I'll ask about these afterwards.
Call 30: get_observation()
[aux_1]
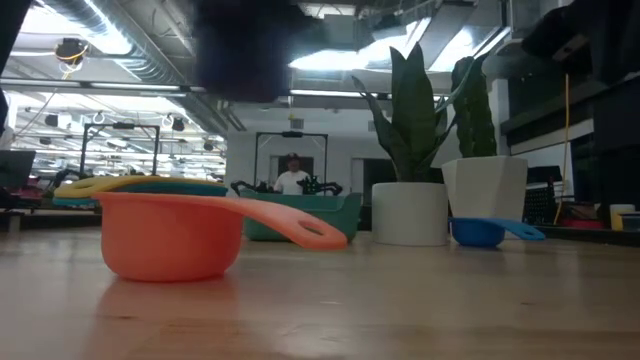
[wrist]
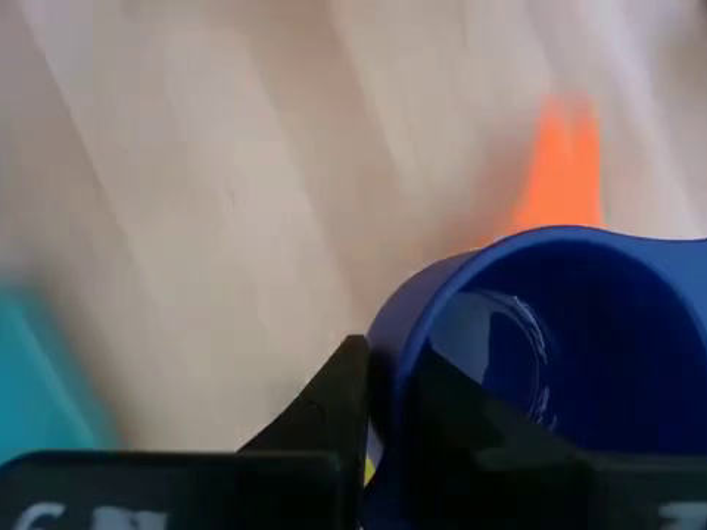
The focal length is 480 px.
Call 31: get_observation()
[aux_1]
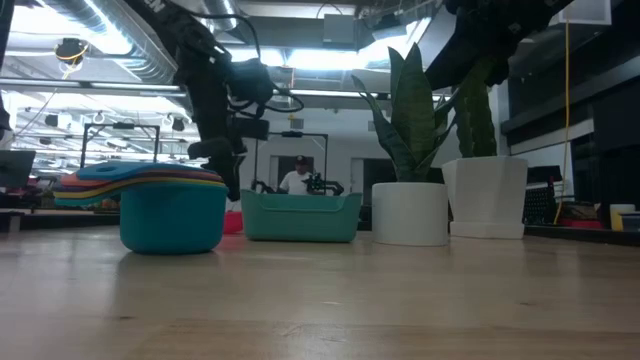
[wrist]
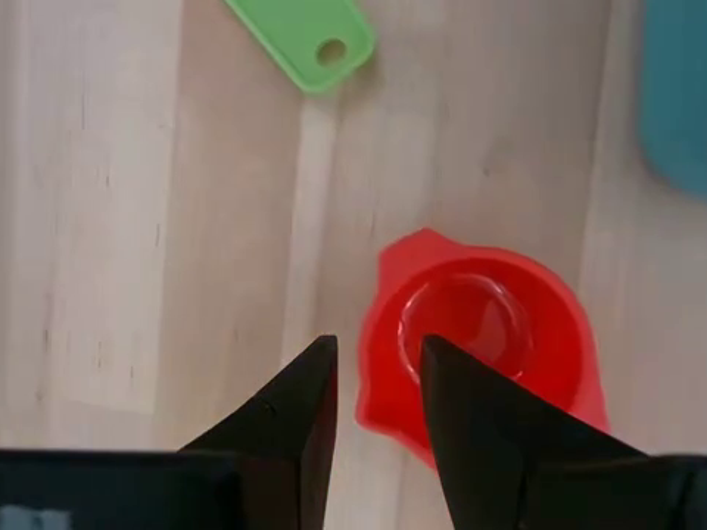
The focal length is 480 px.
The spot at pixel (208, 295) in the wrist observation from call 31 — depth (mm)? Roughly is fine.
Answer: 175 mm
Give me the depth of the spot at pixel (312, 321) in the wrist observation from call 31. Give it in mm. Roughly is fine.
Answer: 169 mm
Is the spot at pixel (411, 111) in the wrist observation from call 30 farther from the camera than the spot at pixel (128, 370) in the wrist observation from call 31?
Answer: yes
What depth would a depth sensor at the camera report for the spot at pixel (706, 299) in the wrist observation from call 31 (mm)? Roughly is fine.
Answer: 145 mm
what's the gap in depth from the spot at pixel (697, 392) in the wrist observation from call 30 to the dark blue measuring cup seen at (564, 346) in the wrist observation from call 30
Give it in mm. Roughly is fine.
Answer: 26 mm
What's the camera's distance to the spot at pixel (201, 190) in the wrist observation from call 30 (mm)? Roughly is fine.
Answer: 242 mm
